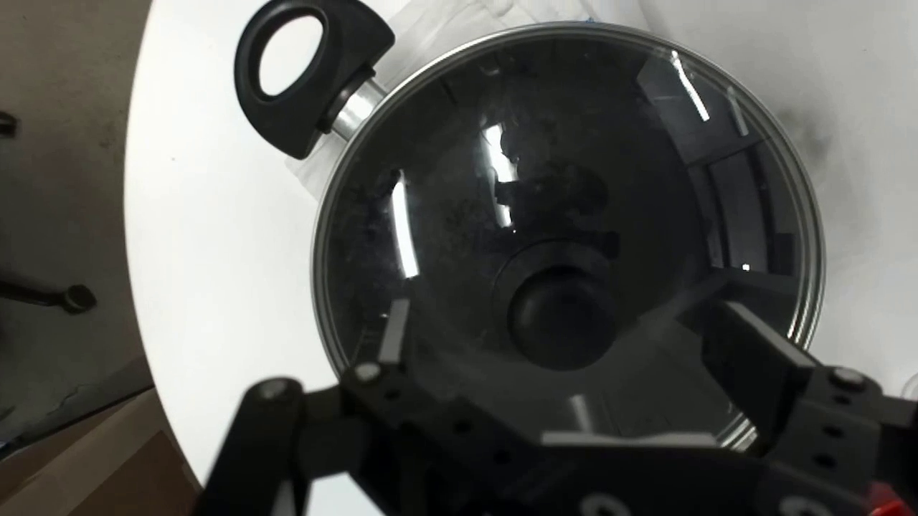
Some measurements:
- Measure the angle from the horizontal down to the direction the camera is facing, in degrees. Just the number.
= 75
